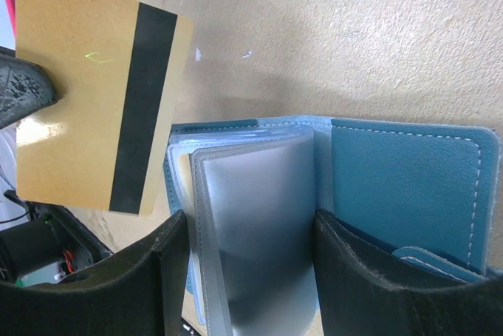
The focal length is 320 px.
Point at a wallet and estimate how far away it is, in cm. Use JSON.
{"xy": [399, 177], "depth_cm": 10.3}
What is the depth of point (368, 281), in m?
0.072
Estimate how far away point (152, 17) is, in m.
0.106
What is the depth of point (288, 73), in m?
0.150
